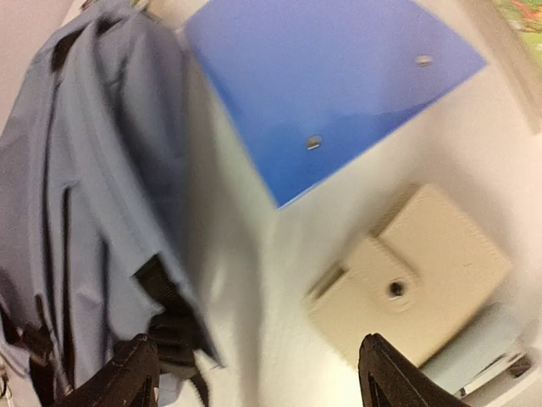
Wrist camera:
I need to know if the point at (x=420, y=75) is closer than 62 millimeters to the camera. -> no
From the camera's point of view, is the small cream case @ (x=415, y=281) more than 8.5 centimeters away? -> yes
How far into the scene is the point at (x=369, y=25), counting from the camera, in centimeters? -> 16 centimeters
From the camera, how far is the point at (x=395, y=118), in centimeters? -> 16 centimeters
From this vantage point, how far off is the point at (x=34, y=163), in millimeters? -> 221 millimeters
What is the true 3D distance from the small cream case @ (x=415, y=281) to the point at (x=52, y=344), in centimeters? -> 28 centimeters
